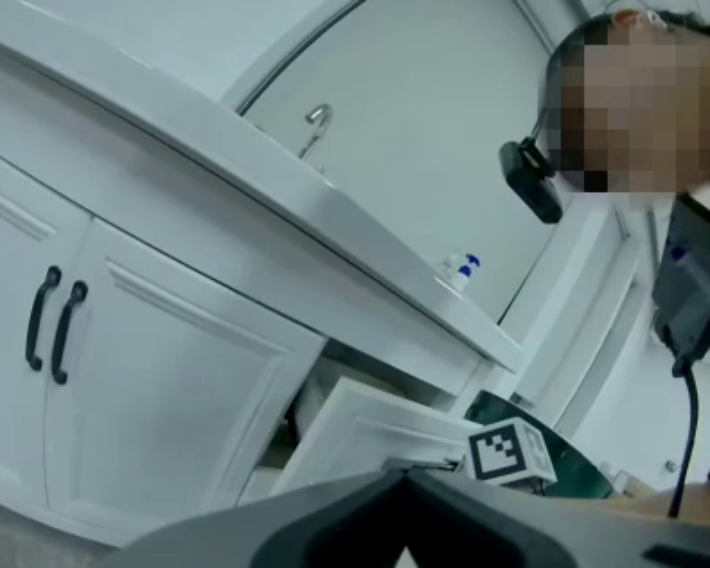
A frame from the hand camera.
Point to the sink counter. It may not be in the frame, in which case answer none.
[232, 175]
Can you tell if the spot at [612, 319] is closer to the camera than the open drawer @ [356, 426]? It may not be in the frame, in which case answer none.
No.
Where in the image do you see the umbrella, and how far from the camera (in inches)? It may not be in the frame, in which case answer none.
none
